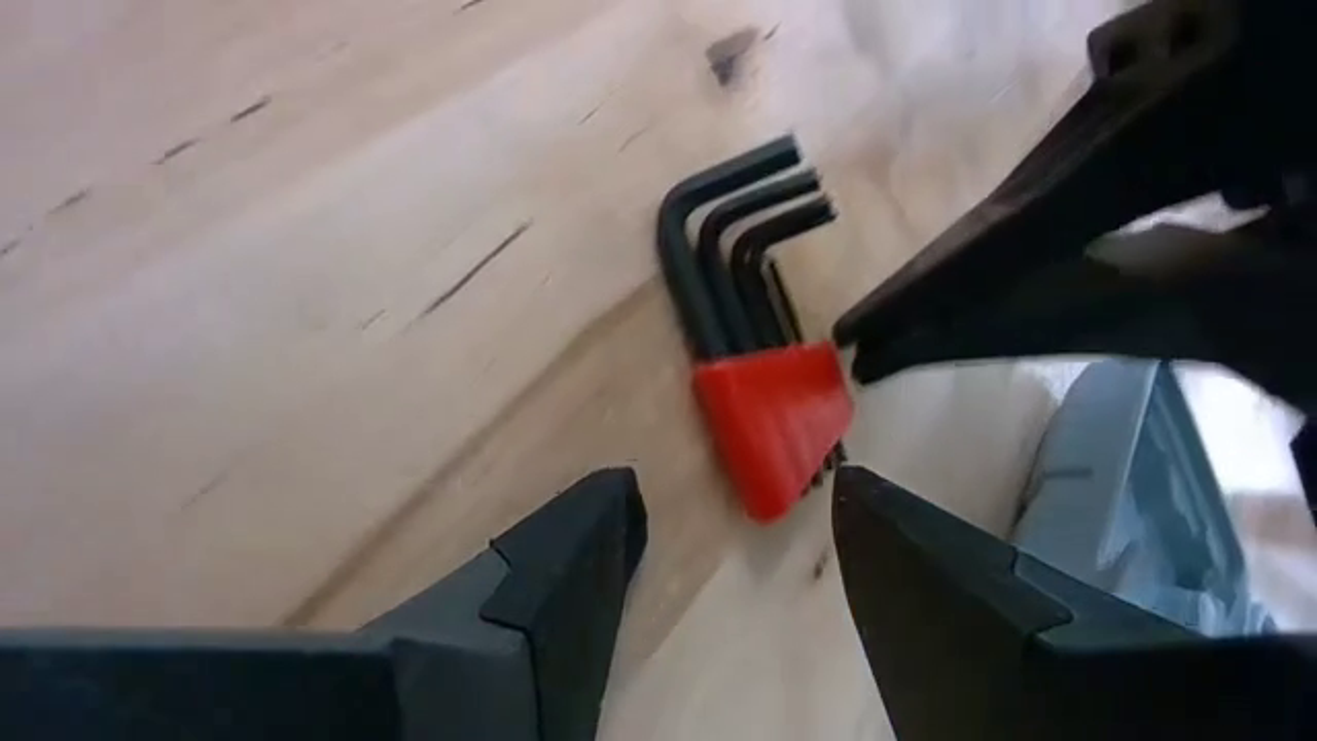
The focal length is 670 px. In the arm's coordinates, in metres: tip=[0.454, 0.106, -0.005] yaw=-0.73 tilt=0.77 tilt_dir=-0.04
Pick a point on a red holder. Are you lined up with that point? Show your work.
Red holder: pixel (772, 420)
Spot straight below the gripper: (693, 489)
Gap right in the image ~ 0.014 m
Gap up in the image ~ 0.011 m
Image right, in the arm's axes = (cos(yaw), sin(yaw)) = (cos(-0.73), sin(-0.73)) = (0.745, -0.667)
Image up, in the arm's axes = (-sin(yaw), cos(yaw)) = (0.667, 0.745)
Move = gap right * image right + gap up * image up = 0.014 * (0.745, -0.667) + 0.011 * (0.667, 0.745) = (0.018, -0.001) m
Goal = tip + move = (0.454, 0.106) + (0.018, -0.001) = (0.472, 0.105) m
Length of the move = sqrt(0.018**2 + (-0.001)**2) = 0.018 m
Lined up (within 0.02 m)? 0.018 < 0.02, so yes
